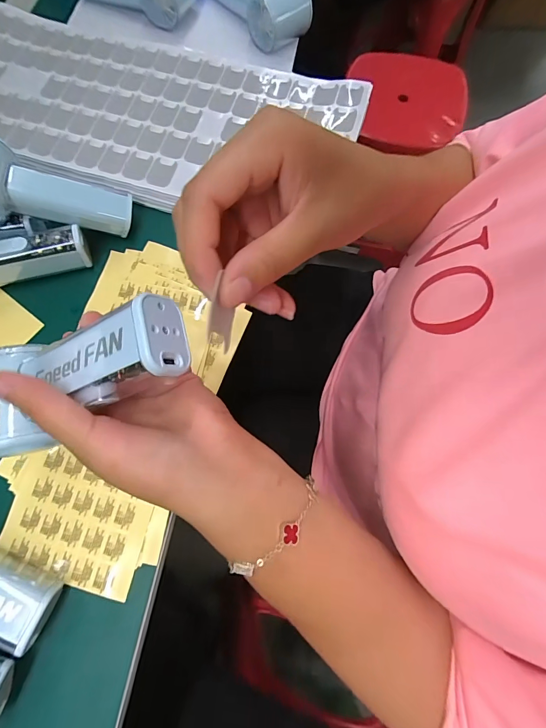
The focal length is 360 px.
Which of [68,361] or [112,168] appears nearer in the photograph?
[68,361]

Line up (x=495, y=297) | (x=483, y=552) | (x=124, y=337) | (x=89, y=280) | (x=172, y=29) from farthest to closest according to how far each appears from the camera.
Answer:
(x=172, y=29)
(x=89, y=280)
(x=495, y=297)
(x=483, y=552)
(x=124, y=337)

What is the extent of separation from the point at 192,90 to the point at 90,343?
35.8cm

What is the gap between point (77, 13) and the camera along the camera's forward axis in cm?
42.3

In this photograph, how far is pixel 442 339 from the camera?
0.722 feet

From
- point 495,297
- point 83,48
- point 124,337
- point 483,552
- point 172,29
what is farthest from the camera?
point 172,29

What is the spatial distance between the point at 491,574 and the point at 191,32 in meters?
0.627

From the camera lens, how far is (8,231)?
0.962 ft

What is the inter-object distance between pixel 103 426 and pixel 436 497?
0.555ft

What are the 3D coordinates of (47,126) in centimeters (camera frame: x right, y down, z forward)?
(-24.0, -25.3, 34.3)

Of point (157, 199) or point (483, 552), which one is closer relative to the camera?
point (483, 552)

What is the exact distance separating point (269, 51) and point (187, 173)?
21.6 cm

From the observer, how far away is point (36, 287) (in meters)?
0.319

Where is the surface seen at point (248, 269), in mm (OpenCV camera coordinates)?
(-11, -41, 150)

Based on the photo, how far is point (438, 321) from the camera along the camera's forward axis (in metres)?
0.221

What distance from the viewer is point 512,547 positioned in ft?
0.566

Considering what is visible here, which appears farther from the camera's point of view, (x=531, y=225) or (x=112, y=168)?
(x=112, y=168)

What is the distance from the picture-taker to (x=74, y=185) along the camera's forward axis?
29.7cm

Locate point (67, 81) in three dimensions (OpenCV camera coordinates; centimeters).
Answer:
(-23.2, -31.9, 36.1)

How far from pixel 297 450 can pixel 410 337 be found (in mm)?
261

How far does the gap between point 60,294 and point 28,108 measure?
0.738 feet

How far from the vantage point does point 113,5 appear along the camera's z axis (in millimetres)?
414

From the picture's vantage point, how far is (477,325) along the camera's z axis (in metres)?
0.209
